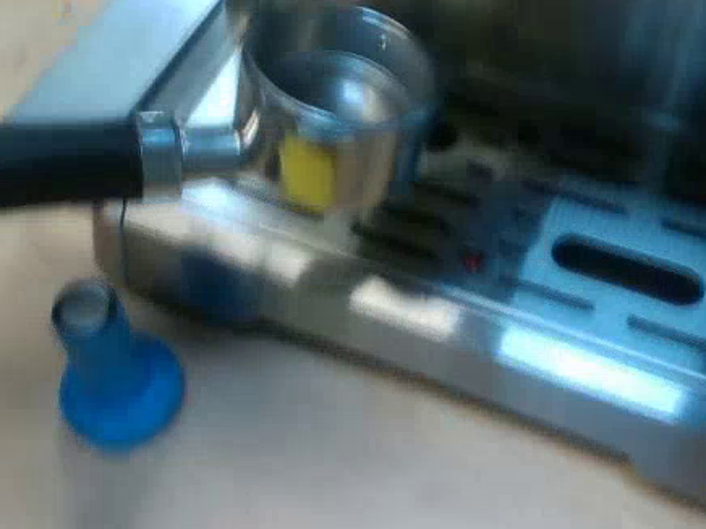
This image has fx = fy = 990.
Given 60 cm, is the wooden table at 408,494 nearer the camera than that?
Yes.

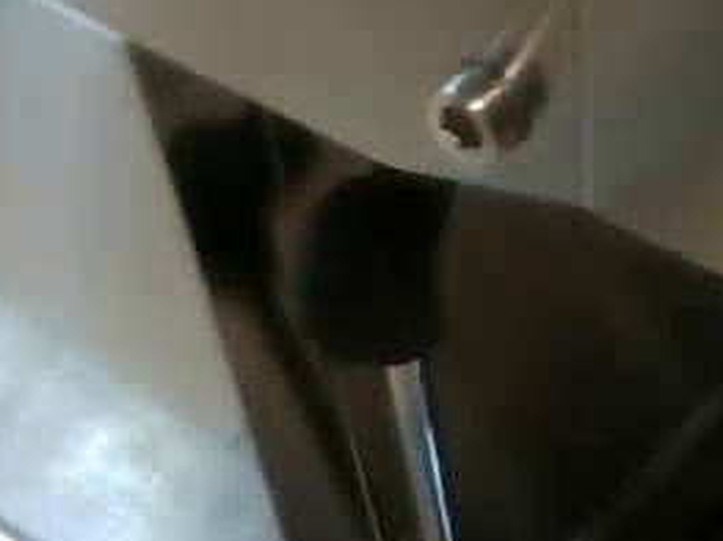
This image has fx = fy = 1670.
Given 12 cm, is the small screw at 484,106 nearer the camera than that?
No.

